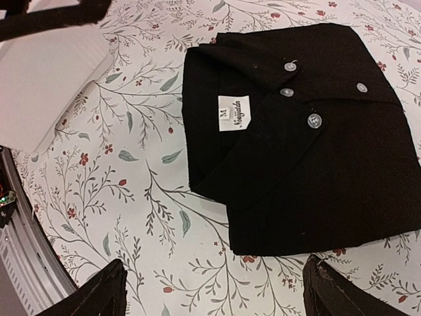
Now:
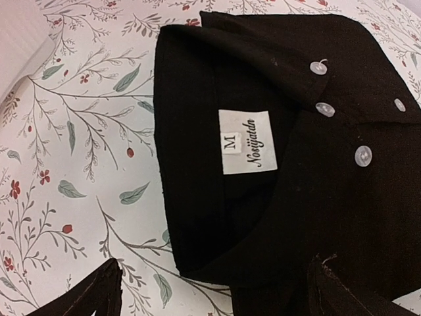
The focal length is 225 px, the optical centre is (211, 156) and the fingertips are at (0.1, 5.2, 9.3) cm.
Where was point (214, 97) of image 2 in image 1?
[216, 89]
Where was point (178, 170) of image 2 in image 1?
[194, 129]
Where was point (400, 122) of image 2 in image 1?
[355, 98]
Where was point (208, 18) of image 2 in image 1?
[220, 39]
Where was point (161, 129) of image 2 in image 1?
[185, 107]
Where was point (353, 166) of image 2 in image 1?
[305, 127]
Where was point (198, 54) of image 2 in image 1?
[209, 65]
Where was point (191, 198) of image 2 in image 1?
[200, 145]
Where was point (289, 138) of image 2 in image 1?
[258, 109]
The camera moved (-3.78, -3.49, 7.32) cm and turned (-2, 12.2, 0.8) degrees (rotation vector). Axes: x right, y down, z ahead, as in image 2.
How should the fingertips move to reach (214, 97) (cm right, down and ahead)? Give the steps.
Same point in image 1: (216, 89)
Lens distortion: small
Without the rotation = (216, 89) rotated by (2, -12.2, -0.8) degrees = (166, 79)
Parallax in x = 166 - 214 = -48 px
Pixels from centre = 166 - 211 = -45 px
Depth = (focal length * move right - pixels from centre * move ahead) / parallax = (225 * (-3.78) - (-45) * 7.32) / (-48) = (-850.5 - (-329.4)) / (-48) = -521.1 / (-48) = 10.9 cm
Right of the camera = (x - centre x) * depth / focal length = (214 - 211) * 10.9 / 225 = 0.1 cm
Down from the camera = (y - centre y) * depth / focal length = (97 - 156) * 10.9 / 225 = -2.9 cm
Offset = (right, down, depth) - fingertips = (0.1, -2.9, 10.9) - (0.1, 5.2, 9.3) = (0.0, -8.1, 1.6) cm
Between the fingers? no
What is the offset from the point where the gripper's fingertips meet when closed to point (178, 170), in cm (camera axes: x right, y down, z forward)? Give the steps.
Same point in image 1: (194, 129)
Lens distortion: small
Without the rotation = (194, 129) rotated by (2, -12.2, -0.8) degrees = (144, 120)
Parallax in y = 120 - 170 = -50 px
Pixels from centre = 120 - 156 = -36 px
Depth = (focal length * move down - pixels from centre * move ahead) / parallax = (225 * (-3.49) - (-36) * 7.32) / (-50) = (-785.25 - (-263.52)) / (-50) = -521.73 / (-50) = 10.4 cm
Right of the camera = (x - centre x) * depth / focal length = (178 - 211) * 10.4 / 225 = -1.5 cm
Down from the camera = (y - centre y) * depth / focal length = (170 - 156) * 10.4 / 225 = 0.6 cm
Offset = (right, down, depth) - fingertips = (-1.5, 0.6, 10.4) - (0.1, 5.2, 9.3) = (-1.6, -4.6, 1.1) cm
Between the fingers? no
